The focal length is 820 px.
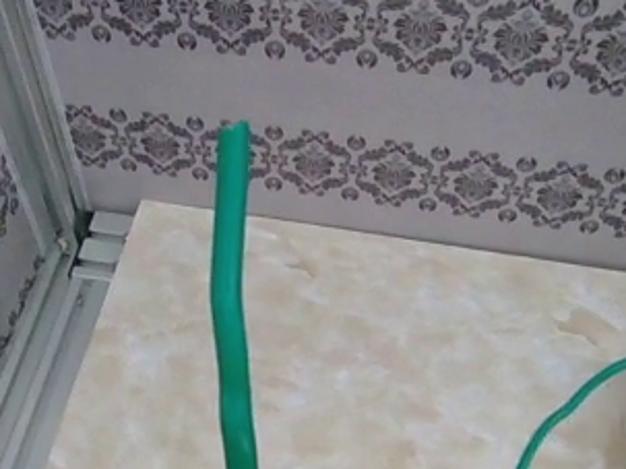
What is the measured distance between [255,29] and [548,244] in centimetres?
28.9

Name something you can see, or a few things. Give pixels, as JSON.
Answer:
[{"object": "thin green wire", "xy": [236, 374]}]

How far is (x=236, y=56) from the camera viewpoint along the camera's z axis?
551 millimetres

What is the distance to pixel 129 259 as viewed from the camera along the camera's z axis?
65.0cm

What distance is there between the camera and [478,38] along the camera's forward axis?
516mm

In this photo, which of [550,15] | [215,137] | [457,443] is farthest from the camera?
[215,137]

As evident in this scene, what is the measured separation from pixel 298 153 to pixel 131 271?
16.4 centimetres

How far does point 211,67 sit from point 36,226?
22.4 centimetres

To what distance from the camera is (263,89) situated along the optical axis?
22.53 inches

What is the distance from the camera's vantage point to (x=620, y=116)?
548mm

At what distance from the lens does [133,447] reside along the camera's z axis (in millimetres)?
554

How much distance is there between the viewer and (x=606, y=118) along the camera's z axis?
1.809 ft

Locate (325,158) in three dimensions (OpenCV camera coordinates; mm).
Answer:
(8, -57, 618)

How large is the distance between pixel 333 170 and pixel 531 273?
0.177 meters

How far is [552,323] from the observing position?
24.83 inches

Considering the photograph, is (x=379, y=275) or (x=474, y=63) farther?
(x=379, y=275)

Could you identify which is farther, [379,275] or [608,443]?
[379,275]

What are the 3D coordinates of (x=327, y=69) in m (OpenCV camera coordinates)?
(0.008, -0.109, 0.550)
